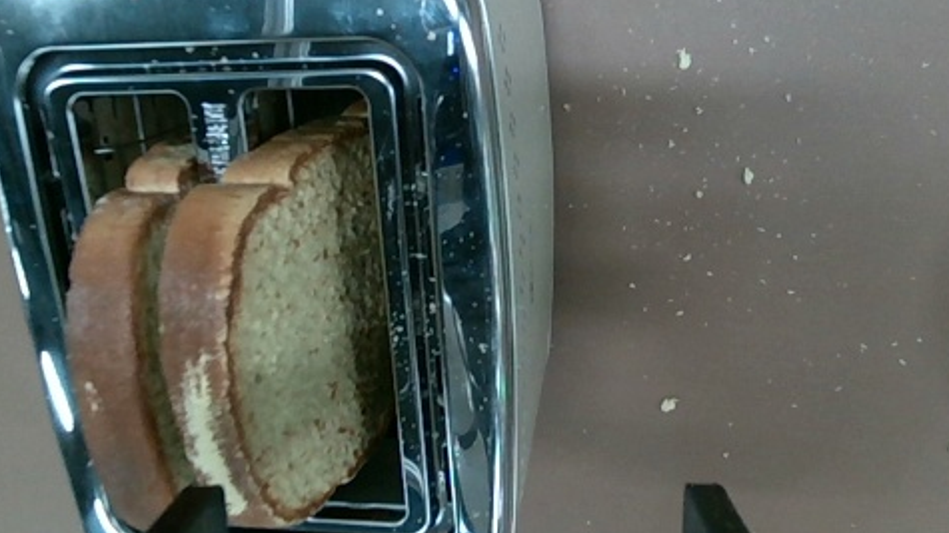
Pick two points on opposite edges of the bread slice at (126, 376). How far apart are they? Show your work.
Actual size ≈ 9.2 cm
Edge pixels: (114, 192), (136, 527)
Size in pixels = √((136 − 114)² + (527 − 192)²) = 336 px
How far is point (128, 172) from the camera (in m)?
0.220
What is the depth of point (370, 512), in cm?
25.0
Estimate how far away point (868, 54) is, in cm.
35.8
